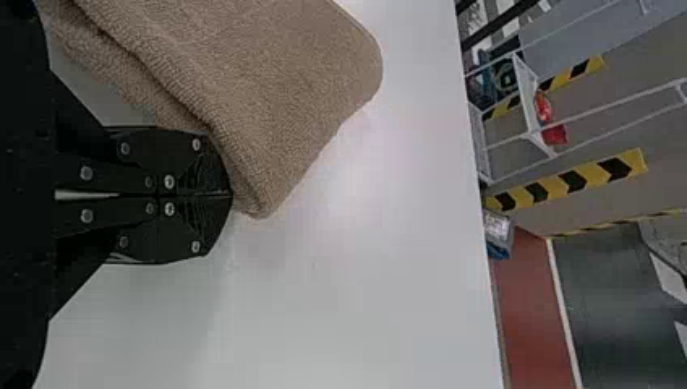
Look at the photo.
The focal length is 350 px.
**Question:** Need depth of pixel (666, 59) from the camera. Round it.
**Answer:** Around 1.7m.

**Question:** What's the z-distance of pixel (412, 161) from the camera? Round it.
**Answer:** Around 0.4m.

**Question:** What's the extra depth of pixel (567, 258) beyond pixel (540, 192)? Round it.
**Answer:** Around 1.0m.

